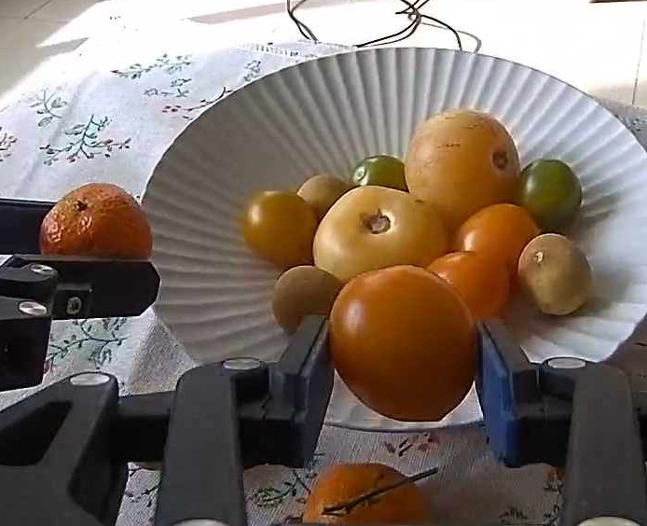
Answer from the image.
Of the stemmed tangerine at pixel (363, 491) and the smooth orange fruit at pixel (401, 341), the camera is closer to the smooth orange fruit.
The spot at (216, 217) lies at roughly 28 centimeters from the camera.
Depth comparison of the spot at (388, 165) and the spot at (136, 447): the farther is the spot at (388, 165).
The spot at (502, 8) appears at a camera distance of 108 centimeters.
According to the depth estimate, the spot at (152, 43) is 44 centimeters from the camera.
